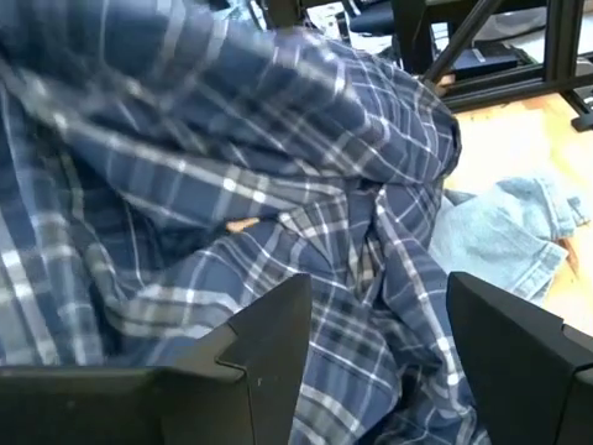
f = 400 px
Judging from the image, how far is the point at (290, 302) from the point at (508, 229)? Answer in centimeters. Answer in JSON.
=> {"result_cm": 33.8}
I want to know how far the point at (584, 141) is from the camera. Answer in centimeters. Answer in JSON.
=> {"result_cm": 49.4}
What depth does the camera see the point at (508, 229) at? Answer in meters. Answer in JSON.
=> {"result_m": 0.358}
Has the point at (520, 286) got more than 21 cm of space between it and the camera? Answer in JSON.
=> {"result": true}
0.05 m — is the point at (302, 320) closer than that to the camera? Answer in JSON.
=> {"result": false}
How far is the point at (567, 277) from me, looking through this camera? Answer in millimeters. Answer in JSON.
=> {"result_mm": 351}
